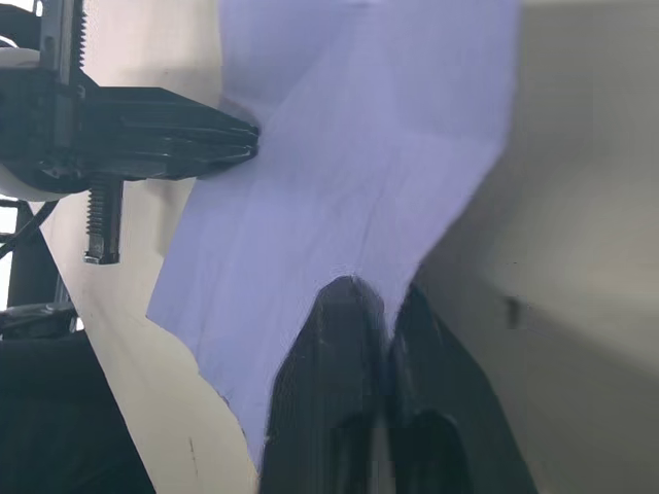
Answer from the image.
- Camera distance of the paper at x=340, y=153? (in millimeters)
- 115 mm from the camera.
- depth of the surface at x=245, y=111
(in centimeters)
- That's 15.5 cm.
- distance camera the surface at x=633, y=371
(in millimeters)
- Around 66 mm.
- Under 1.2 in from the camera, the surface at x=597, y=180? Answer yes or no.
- No.
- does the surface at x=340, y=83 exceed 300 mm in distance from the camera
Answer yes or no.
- No.
